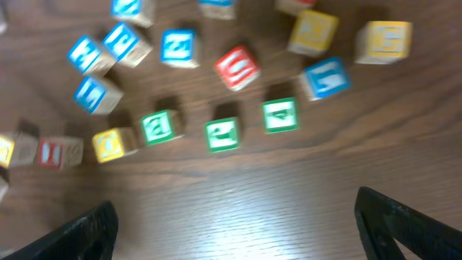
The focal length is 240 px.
**Question:** Is the block @ x=384, y=37 positioned less than 8.9 cm from the arm's fingertips? (yes/no)
**Answer:** no

**Question:** Give the distance from the end effector fingertips to the wooden cube @ x=114, y=141. In cm, please. Tell me briefly.
**Answer:** It's 19.4 cm.

